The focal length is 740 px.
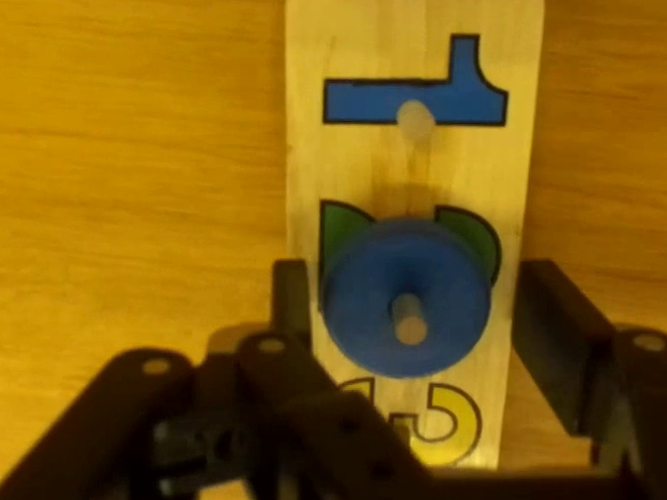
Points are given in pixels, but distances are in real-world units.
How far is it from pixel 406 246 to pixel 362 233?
1.1 cm

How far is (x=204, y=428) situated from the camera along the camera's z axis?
113 millimetres

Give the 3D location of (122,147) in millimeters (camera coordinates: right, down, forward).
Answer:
(-52, -25, 179)

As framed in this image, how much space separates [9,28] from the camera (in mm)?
169

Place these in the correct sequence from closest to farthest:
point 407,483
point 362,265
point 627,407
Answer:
point 407,483
point 627,407
point 362,265

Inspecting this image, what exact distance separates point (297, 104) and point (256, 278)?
4.8cm

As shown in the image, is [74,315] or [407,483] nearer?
[407,483]

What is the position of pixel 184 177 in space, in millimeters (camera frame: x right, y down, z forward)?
(-37, -18, 181)

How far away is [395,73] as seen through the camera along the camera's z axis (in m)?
0.16

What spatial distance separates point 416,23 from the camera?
161 mm

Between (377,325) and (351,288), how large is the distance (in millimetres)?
10

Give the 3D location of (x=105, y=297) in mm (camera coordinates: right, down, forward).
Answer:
(-60, 13, 193)

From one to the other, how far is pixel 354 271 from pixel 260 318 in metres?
0.04

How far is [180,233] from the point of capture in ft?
0.61

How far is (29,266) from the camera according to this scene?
0.624 feet

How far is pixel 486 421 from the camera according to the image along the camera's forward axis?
0.19 meters

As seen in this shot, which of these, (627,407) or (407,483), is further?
(627,407)

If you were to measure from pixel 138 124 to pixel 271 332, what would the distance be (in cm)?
7.6

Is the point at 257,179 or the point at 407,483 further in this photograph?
the point at 257,179

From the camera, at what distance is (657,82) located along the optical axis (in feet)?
0.57

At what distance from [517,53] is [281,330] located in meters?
0.08

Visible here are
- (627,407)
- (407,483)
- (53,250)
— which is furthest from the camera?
(53,250)

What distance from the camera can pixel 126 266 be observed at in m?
0.19
